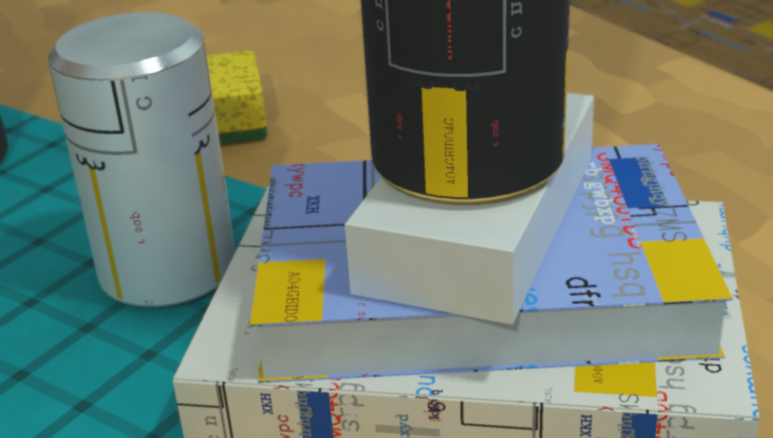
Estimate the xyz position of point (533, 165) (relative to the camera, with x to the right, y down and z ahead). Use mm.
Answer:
(53, -19, 404)

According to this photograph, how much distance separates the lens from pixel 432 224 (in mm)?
399

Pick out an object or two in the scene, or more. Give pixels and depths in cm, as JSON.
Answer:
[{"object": "book", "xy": [572, 313], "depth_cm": 41.0}]

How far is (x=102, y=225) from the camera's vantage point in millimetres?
499

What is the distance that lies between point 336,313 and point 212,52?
410 millimetres

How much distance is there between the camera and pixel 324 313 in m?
0.412

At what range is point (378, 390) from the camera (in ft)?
1.364

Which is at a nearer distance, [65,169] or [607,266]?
[607,266]

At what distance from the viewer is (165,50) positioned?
18.38 inches

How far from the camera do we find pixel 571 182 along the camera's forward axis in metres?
0.460

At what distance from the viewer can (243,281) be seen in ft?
1.577

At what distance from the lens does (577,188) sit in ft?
1.561

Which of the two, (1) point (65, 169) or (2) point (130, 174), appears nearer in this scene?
(2) point (130, 174)

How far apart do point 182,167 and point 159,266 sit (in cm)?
4.9

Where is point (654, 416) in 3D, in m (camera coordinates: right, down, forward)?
(0.095, 0.070, 0.399)

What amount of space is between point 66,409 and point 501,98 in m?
0.223

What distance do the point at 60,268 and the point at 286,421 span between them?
0.599 feet
